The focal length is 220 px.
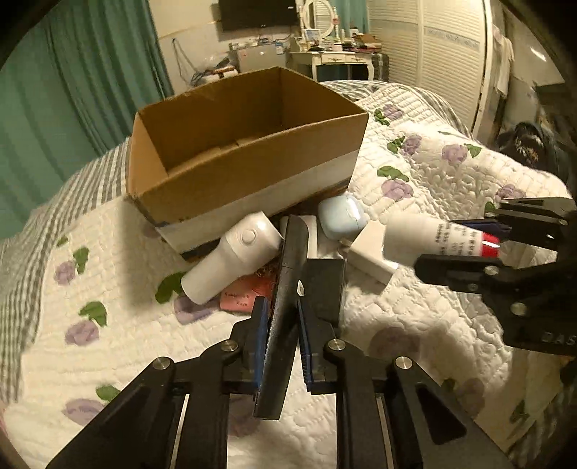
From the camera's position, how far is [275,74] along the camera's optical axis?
252mm

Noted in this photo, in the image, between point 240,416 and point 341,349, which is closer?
point 341,349

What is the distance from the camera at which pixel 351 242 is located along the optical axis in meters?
0.221

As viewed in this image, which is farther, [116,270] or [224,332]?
[116,270]

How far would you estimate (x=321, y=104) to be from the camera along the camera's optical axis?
22.6 cm

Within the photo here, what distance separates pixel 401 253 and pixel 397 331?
0.303 feet

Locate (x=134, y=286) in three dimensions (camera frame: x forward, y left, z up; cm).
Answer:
(19.9, 15.5, -4.3)

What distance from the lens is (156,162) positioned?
24.0 centimetres

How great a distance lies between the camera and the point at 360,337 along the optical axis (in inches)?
6.72

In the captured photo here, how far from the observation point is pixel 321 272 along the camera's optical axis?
0.526 feet

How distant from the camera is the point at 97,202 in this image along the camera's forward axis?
0.857 ft

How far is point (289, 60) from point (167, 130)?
6.745 ft

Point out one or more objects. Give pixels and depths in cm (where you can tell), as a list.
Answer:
- pale blue case (340, 217): 22.2 cm
- open cardboard box (252, 180): 16.9 cm
- white box (371, 256): 19.3 cm
- pink card (242, 296): 19.5 cm
- dressing table (339, 58)

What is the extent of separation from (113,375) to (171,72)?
215.2 cm

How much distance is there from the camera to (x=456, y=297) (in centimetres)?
16.9

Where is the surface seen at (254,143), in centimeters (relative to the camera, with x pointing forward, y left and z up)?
(14.3, 1.7, 7.2)

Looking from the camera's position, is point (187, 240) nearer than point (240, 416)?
No

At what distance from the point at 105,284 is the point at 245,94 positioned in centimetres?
31.0
